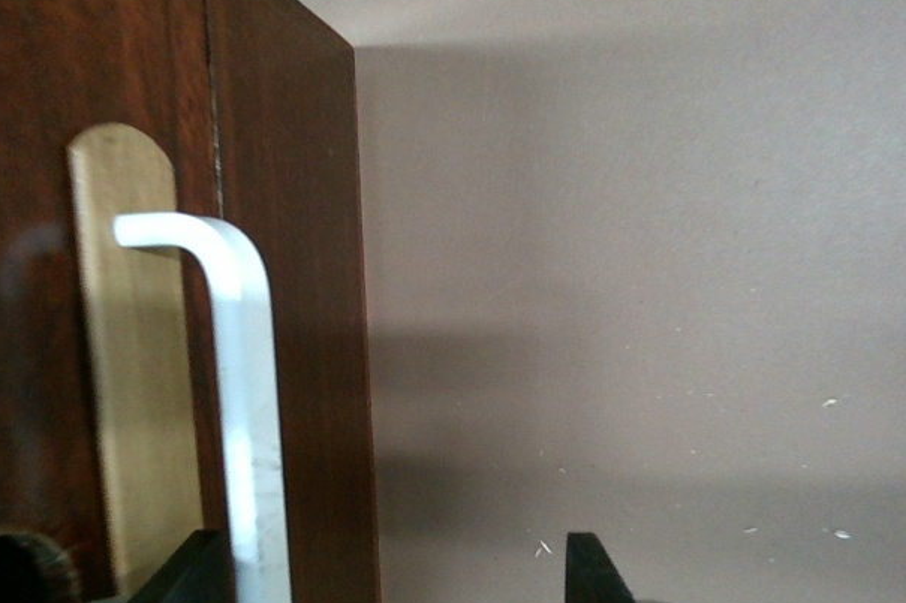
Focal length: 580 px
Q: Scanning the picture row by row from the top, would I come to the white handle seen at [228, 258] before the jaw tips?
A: yes
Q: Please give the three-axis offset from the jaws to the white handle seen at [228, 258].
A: left by 35 millimetres; up by 84 millimetres; back by 28 millimetres
